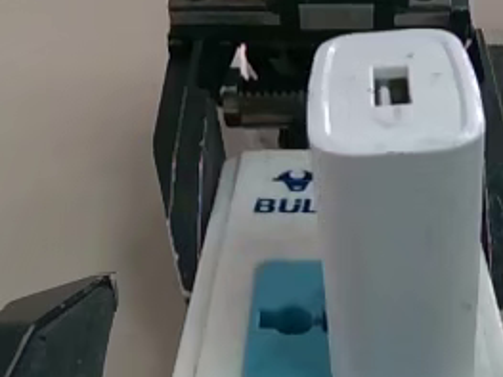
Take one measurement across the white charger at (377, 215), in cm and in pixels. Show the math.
True size ≈ 2.3 cm
Opposite edges: (320, 215), (481, 215)
Apparent size = 481 - 320 = 161 px
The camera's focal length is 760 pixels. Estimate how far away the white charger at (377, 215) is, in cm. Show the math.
Depth = focal length * true size / apparent size = 760 * 2.3 / 161 = 10.9 cm
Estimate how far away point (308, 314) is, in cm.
14.1
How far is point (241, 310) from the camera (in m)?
0.14
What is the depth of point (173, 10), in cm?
19.6
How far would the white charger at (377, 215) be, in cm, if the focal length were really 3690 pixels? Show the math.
Depth = focal length * true size / apparent size = 3690 * 2.3 / 161 = 52.7 cm
